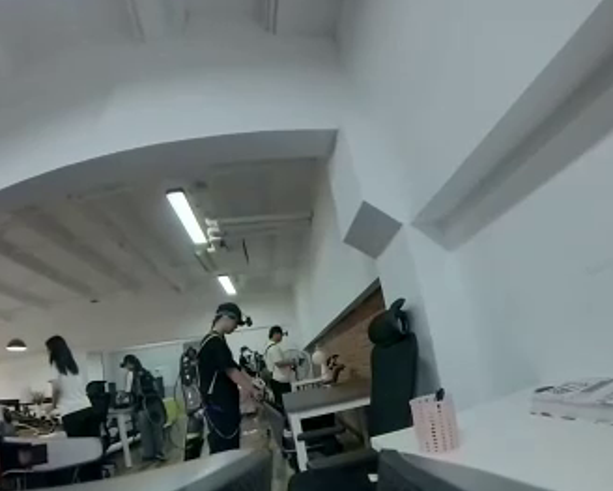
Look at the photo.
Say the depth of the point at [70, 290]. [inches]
~183.2 in

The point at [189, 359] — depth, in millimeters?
~2036 mm

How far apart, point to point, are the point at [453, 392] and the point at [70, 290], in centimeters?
~640.8 cm

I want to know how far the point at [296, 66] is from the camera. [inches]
~68.4 in

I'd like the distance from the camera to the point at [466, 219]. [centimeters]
~104.5 cm

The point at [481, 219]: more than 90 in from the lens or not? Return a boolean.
False

